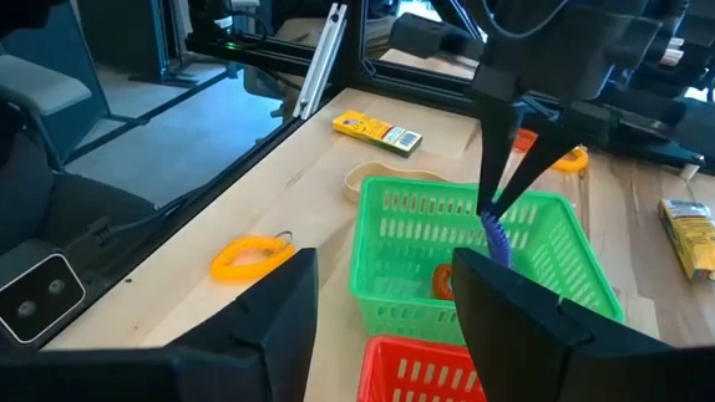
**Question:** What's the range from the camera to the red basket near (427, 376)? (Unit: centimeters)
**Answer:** About 20.9 centimeters.

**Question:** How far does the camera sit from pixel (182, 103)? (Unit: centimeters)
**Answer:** 230.6 centimeters from the camera.

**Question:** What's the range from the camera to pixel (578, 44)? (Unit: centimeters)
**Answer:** Close to 15.3 centimeters.

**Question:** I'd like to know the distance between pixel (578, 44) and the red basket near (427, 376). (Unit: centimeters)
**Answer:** It comes to 16.8 centimeters.

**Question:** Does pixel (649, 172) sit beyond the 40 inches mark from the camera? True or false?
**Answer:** False.

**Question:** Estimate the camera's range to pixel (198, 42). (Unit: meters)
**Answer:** Roughly 0.631 meters.

